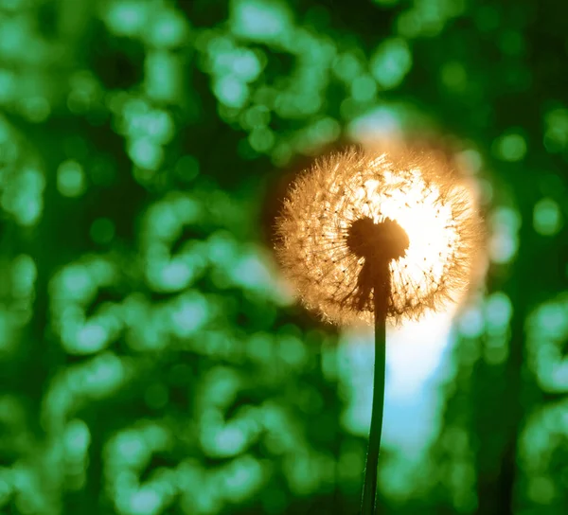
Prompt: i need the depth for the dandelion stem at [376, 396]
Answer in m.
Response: Looks like 0.199 m.

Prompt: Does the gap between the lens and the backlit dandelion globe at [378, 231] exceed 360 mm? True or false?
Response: false

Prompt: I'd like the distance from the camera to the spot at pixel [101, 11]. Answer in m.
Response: Somewhere near 0.222 m.

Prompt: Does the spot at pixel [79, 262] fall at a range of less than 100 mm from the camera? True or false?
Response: false

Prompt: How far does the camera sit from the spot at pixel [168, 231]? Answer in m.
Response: The spot at pixel [168, 231] sits about 0.224 m away.

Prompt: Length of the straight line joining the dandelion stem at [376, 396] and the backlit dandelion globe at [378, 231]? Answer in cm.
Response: Estimated: 3.6 cm.

